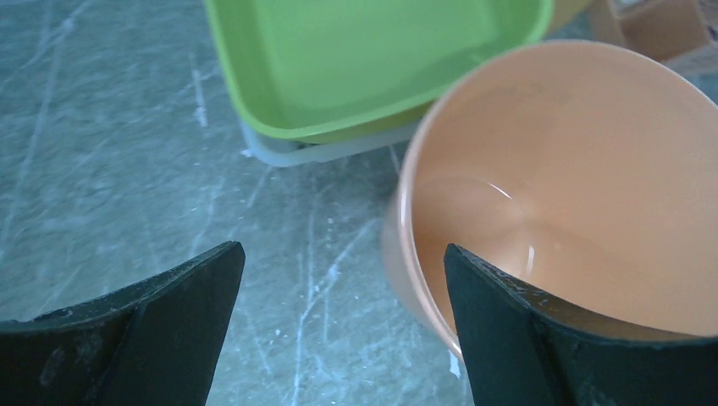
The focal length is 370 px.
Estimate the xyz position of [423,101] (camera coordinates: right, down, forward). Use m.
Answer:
(0.051, -0.081, 0.284)

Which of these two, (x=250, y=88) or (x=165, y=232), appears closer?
(x=250, y=88)

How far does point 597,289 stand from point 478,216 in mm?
151

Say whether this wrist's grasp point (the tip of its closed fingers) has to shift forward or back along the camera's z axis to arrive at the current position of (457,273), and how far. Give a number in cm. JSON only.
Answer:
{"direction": "back", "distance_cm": 2.0}

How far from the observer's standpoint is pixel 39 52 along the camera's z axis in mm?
466

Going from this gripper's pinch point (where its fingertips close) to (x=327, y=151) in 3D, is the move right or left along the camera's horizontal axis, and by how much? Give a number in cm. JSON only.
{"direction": "left", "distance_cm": 2.4}

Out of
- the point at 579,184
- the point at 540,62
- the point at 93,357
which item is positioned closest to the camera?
the point at 93,357

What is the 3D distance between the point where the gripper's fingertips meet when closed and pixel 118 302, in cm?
8.2

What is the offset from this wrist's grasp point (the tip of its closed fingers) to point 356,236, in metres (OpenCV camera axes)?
(0.004, 0.021, 0.306)

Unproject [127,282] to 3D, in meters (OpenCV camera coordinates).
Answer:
(-0.271, 0.091, 0.426)

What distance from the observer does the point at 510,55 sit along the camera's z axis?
23.2 centimetres

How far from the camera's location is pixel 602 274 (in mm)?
324

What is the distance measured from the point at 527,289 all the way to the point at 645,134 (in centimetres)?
25.6

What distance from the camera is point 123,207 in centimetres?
44.0

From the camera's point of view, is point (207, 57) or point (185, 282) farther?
point (207, 57)

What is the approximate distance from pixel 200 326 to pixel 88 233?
1.397ft

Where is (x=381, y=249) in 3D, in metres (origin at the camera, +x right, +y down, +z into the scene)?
(0.029, 0.054, 0.454)

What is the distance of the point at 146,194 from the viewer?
1.460 ft

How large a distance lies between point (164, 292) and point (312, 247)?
0.360 meters

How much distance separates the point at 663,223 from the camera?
281 mm

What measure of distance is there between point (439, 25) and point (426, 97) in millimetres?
144

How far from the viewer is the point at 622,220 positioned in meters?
0.308

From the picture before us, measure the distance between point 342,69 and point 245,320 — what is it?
308mm

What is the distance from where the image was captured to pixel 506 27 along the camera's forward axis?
1.095ft

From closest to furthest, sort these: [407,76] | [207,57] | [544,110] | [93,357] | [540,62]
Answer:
[93,357] → [540,62] → [544,110] → [407,76] → [207,57]

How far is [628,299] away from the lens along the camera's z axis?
0.967ft
